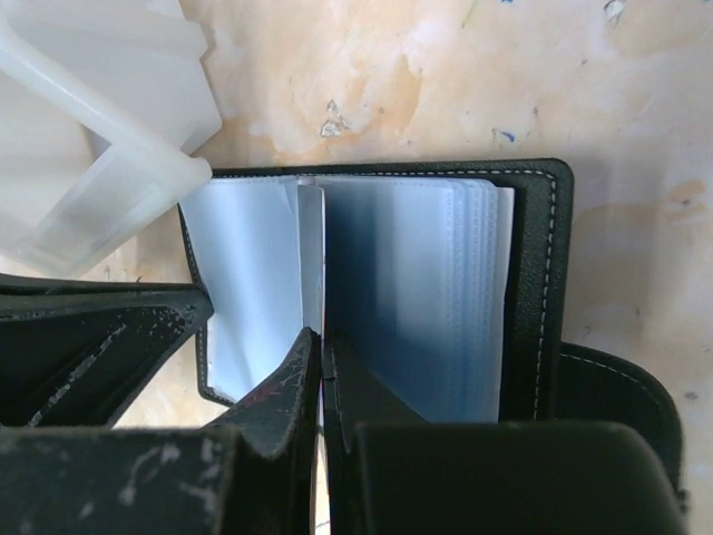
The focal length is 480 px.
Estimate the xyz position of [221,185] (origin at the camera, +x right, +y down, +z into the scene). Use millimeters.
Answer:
(-52, -31, 182)

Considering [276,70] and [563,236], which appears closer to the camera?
[563,236]

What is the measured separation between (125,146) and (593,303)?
5.53 inches

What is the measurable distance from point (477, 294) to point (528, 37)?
0.215 ft

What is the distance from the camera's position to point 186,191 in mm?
164

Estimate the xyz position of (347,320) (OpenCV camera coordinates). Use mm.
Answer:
(-3, 17, 157)

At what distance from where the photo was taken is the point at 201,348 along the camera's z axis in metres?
0.219

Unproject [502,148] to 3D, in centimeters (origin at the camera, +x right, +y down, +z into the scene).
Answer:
(3.9, -3.1, 12.9)

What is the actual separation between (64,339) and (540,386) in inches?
6.13

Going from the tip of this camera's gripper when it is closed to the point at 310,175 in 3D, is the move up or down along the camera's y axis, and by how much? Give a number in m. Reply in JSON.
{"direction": "up", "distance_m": 0.052}

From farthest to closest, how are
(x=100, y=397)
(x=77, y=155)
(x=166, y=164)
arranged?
(x=77, y=155) → (x=100, y=397) → (x=166, y=164)

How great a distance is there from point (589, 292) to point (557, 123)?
43mm

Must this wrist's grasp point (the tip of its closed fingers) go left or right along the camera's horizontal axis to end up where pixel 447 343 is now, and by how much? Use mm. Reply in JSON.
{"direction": "right", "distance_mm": 34}

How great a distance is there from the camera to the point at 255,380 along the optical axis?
19.8cm

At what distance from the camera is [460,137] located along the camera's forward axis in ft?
0.443

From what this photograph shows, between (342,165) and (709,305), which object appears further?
(342,165)

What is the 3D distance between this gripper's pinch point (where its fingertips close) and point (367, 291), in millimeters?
19

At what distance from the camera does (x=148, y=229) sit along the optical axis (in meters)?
0.230

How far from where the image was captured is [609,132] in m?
0.115

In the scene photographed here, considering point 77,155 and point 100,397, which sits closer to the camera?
point 100,397

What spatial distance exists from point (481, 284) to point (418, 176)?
1.45 inches

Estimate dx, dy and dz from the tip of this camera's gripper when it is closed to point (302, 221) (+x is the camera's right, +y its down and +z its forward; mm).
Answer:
(-9, -37, 9)

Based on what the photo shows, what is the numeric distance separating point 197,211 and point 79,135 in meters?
0.101

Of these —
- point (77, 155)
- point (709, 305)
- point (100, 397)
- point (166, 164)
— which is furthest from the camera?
point (77, 155)

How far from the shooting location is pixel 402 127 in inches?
5.70

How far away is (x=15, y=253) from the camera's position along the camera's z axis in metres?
0.204

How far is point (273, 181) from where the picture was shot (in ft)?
0.547
